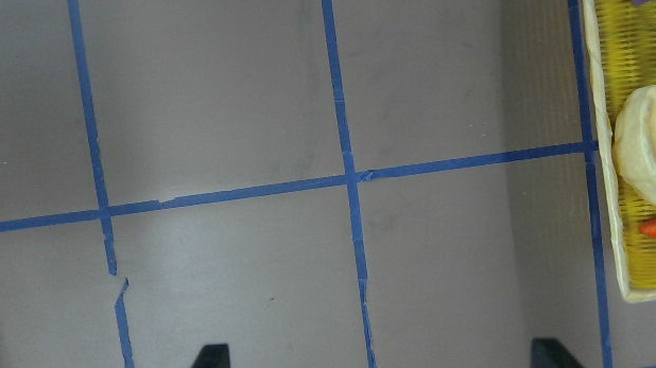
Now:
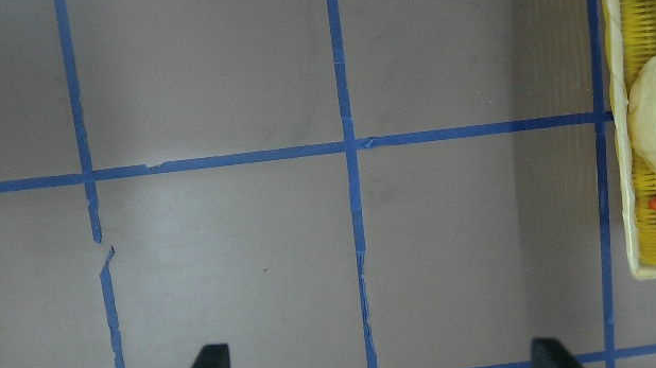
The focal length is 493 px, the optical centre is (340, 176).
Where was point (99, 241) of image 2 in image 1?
[114, 273]
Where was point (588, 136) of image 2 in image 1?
[578, 164]
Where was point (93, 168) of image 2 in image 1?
[109, 204]
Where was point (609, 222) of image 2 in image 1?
[602, 247]
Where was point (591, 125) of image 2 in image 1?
[581, 154]
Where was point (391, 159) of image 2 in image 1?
[390, 190]
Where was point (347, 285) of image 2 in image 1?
[351, 313]
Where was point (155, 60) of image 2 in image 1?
[167, 103]
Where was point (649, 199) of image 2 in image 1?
[639, 225]
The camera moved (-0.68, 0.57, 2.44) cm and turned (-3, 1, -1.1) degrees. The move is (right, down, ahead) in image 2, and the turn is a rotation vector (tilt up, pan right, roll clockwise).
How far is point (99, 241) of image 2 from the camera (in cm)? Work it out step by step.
Match in image 1: (114, 273)
Lens distortion: small
Corrected for the turn = (114, 273) rotated by (3, -1, 1.1) degrees = (104, 243)
Parallax in x = 104 − 99 = 5 px, too small to triangulate
Depth ≈ 46.1 cm
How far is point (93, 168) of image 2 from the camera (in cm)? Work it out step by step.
Match in image 1: (109, 204)
Lens distortion: small
Corrected for the turn = (109, 204) rotated by (3, -1, 1.1) degrees = (98, 174)
Parallax in y = 174 − 168 = 6 px, too small to triangulate
Depth ≈ 45.4 cm
